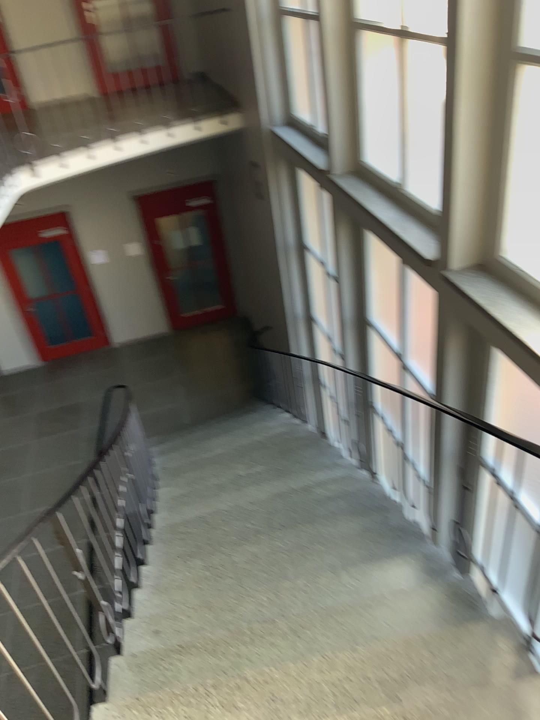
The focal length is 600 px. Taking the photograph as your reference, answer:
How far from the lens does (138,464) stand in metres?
4.03

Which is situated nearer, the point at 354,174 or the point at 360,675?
the point at 360,675

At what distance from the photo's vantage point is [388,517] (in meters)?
3.66

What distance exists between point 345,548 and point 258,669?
110cm

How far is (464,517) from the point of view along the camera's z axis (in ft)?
9.27

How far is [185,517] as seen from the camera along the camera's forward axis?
4.32 meters

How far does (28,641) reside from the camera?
1.83 metres

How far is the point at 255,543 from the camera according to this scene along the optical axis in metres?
3.62

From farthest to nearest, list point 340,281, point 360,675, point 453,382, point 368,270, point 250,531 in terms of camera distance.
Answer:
point 340,281 > point 368,270 > point 250,531 > point 453,382 > point 360,675

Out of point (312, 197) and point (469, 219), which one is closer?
point (469, 219)

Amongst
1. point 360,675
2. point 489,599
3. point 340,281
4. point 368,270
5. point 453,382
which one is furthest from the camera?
point 340,281

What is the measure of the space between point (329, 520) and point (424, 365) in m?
1.18

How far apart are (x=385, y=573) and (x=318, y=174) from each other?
288 centimetres

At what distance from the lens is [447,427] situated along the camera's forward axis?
332cm

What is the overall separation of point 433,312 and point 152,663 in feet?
7.99

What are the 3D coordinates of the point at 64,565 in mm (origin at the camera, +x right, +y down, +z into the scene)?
(-782, 786, 2271)

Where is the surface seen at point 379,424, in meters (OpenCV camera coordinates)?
(0.76, 0.46, 4.17)

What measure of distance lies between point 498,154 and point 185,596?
100 inches

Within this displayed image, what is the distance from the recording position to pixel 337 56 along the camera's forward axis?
3.74m

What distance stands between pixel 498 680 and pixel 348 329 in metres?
3.25

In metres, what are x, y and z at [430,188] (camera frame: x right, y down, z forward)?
(0.96, -1.02, 3.62)

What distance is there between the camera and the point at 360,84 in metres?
3.80

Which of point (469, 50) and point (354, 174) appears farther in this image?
point (354, 174)
